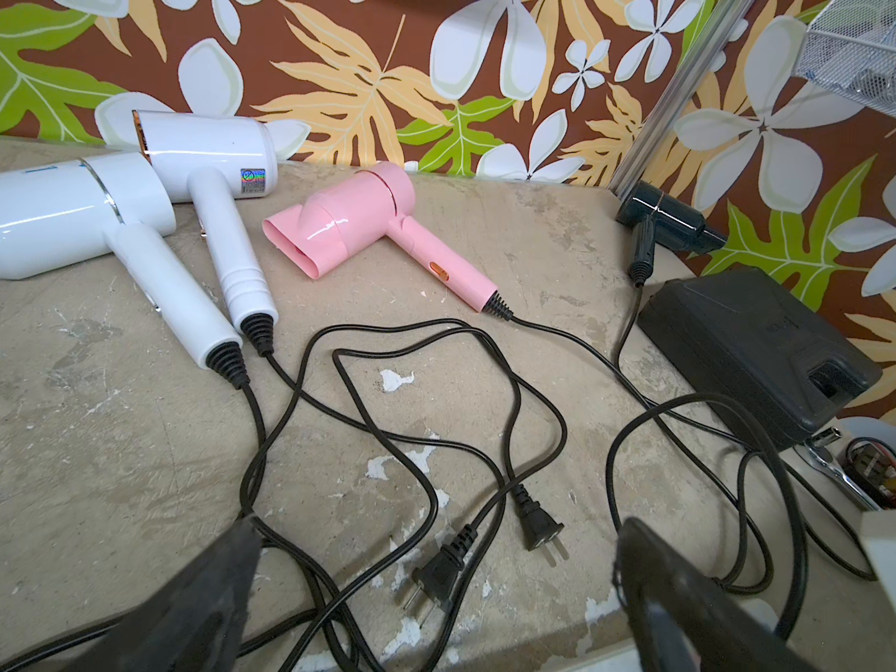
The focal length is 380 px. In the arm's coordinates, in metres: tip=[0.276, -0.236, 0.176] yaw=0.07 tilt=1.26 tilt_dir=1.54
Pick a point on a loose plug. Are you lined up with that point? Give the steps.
Loose plug: at (444, 573)
Spot straight below the gripper: (357, 640)
Offset right in the picture ≈ 0.046 m
Offset up in the picture ≈ 0.031 m
Picture right, in the arm's axes = (cos(yaw), sin(yaw)) = (cos(0.07), sin(0.07)) = (0.998, 0.070)
Picture up, in the arm's axes = (-sin(yaw), cos(yaw)) = (-0.070, 0.998)
Move = offset right × picture right + offset up × picture up = 0.046 × (0.998, 0.070) + 0.031 × (-0.070, 0.998) = (0.044, 0.034) m
New position = tip + move = (0.276, -0.236) + (0.044, 0.034) = (0.320, -0.202) m
Distance to move = √(0.044² + 0.034²) = 0.056 m
Lined up (within 0.02 m)? 0.056 ≥ 0.02, so no
